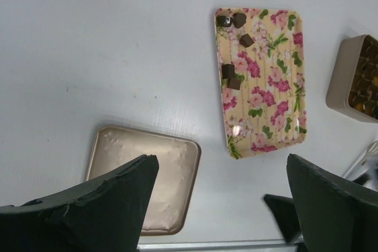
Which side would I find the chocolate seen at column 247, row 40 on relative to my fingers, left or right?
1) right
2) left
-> 1) right
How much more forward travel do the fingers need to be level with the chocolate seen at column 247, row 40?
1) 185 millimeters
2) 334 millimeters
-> 2) 334 millimeters
